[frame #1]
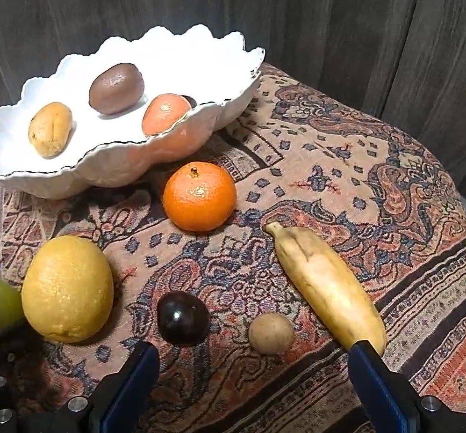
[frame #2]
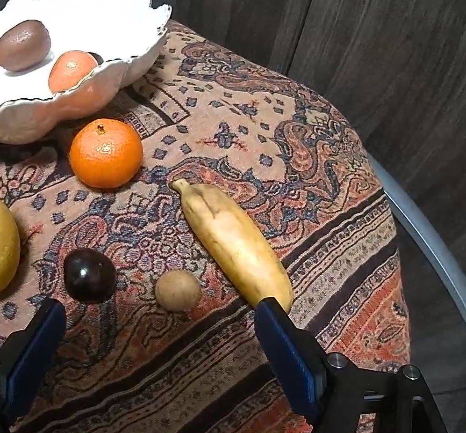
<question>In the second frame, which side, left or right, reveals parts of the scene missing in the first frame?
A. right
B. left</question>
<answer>A.</answer>
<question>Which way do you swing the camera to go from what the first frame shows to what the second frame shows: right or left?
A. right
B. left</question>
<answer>A.</answer>
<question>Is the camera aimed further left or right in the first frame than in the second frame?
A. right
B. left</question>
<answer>B.</answer>
